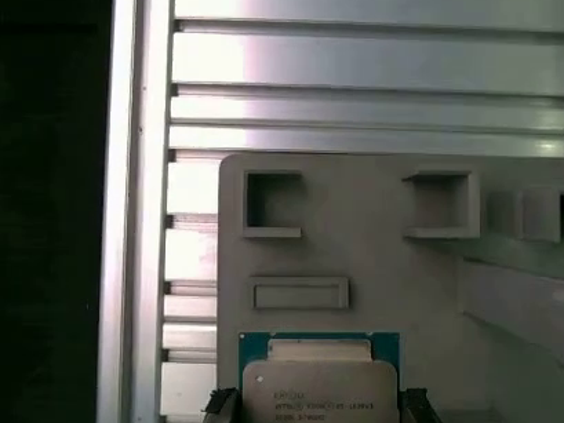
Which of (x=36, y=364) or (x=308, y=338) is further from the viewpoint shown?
(x=36, y=364)

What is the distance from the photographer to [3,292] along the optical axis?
3.769 feet

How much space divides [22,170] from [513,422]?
1.093m

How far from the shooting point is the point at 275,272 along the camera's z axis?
0.321 m

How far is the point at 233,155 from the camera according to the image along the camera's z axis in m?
0.322

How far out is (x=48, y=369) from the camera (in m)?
1.147

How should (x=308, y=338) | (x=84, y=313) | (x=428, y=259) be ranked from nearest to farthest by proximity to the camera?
(x=308, y=338) → (x=428, y=259) → (x=84, y=313)

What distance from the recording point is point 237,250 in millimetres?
322

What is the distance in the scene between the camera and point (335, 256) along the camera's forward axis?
0.322m

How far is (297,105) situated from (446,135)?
92 millimetres

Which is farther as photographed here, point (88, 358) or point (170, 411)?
point (88, 358)

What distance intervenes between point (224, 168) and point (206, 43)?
7.9 cm

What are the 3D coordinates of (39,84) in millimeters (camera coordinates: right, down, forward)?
(-513, -269, 1146)

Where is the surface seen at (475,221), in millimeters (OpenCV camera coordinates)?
(100, 5, 283)

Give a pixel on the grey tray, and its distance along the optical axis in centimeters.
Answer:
(396, 258), 32.2 centimeters

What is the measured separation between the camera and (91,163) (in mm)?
1149

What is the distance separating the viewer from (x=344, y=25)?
331 millimetres

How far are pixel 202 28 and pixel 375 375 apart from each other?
25.2cm
